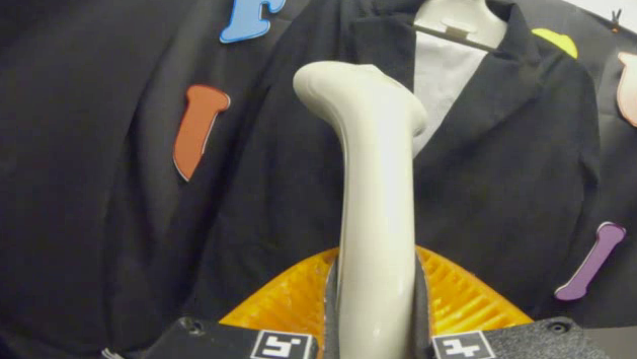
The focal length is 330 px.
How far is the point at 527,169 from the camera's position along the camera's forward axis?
281 mm

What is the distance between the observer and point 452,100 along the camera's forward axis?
0.957ft

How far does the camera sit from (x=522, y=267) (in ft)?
0.89

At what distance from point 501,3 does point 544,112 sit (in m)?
0.19

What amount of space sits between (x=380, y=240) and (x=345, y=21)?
318 mm

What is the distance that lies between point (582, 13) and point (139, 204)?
1580 mm

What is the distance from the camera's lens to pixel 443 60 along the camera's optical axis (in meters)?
0.31

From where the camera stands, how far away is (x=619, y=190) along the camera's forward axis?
64.2cm

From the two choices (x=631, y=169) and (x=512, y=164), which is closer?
(x=512, y=164)

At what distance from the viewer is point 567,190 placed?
274 mm

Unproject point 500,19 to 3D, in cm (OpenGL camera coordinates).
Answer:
(22.5, 22.4, -31.4)

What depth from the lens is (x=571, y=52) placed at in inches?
26.41

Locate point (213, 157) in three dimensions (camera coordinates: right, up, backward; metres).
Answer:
(-0.112, 0.022, -0.333)

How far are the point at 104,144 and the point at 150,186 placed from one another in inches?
7.87

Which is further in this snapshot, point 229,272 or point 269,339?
point 229,272

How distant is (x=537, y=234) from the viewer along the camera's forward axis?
27.2 cm

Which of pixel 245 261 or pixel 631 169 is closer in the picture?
pixel 245 261

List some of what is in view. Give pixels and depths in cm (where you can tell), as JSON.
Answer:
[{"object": "white hanger", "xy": [462, 18]}, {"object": "cream garment steamer", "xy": [373, 203]}, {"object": "dark suit jacket", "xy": [504, 172], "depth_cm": 28.3}]
